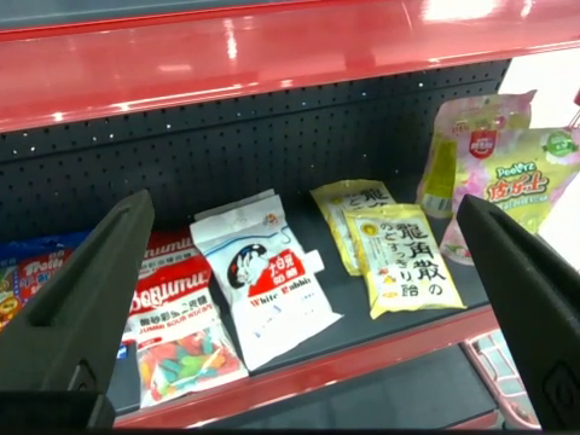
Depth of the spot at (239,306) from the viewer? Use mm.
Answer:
511 millimetres
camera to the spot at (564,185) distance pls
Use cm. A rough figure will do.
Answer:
55 centimetres
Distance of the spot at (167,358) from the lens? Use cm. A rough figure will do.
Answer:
47 centimetres
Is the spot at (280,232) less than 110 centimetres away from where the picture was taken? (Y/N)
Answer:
Y
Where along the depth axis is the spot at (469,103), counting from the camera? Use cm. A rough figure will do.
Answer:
56 centimetres
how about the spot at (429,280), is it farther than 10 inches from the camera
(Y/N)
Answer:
Y
